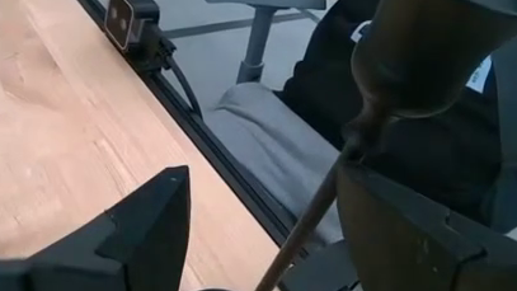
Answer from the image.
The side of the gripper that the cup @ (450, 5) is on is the right.
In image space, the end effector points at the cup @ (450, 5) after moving up.
